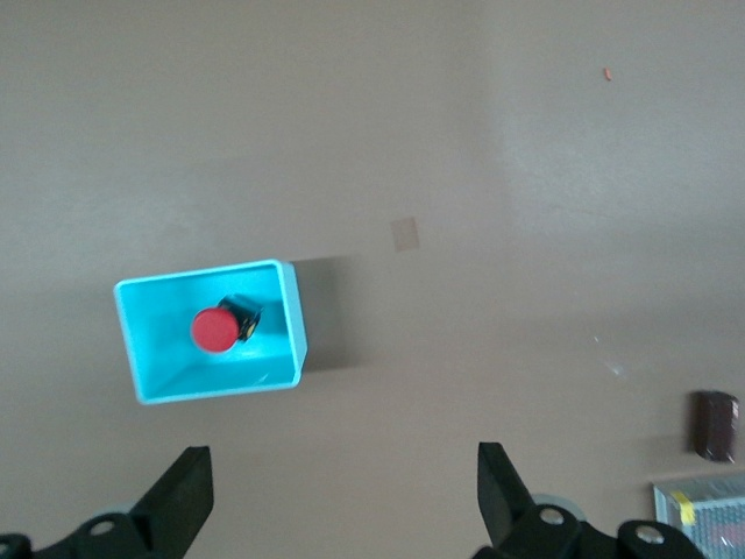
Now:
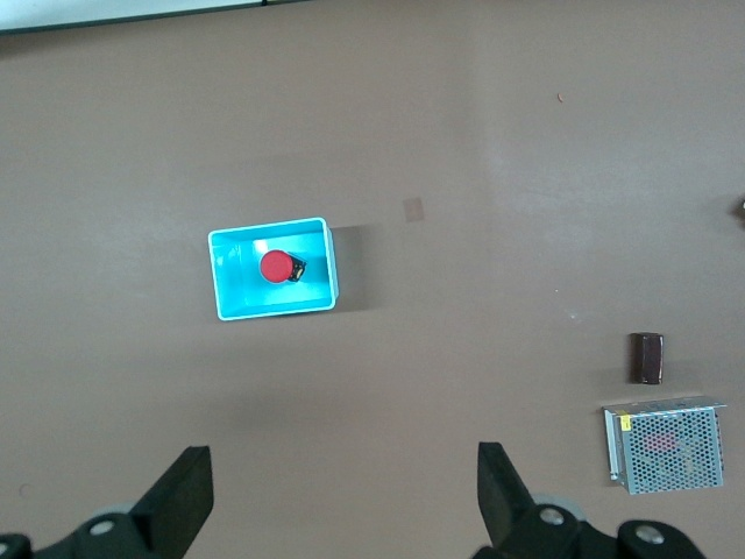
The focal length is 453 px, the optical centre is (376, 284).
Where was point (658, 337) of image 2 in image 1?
[729, 401]
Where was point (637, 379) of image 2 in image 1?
[699, 448]
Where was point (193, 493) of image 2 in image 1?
on the gripper
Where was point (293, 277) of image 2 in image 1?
[243, 336]
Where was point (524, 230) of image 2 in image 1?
[555, 259]
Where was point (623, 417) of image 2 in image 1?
[683, 505]
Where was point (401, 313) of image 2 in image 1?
[391, 372]
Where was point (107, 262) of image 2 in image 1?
out of view
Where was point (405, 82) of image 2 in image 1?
[390, 53]
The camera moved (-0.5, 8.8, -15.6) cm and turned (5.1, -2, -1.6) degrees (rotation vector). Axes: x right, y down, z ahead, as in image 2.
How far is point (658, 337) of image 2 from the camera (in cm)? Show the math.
Same point in image 1: (729, 401)
Lens distortion: small
Corrected for the turn = (729, 401) rotated by (-5.1, 2, 1.6) degrees = (762, 460)
Parallax in y = 460 - 337 = 123 px
Pixels from centre = 460 - 284 = 176 px
Depth = (focal length × move down - pixels from centre × move ahead) / parallax = (453 × 8.8 - 176 × (-15.6)) / 123 = (3986.4 - (-2745.6)) / 123 = 6732 / 123 = 54.7 cm
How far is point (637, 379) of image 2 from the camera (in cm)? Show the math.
Same point in image 1: (699, 448)
Lens distortion: small
Corrected for the turn = (699, 448) rotated by (-5.1, 2, 1.6) degrees = (731, 510)
Parallax in y = 510 - 379 = 131 px
Pixels from centre = 510 - 284 = 226 px
Depth = (focal length × move down - pixels from centre × move ahead) / parallax = (453 × 8.8 - 226 × (-15.6)) / 131 = (3986.4 - (-3525.6)) / 131 = 7512 / 131 = 57.3 cm
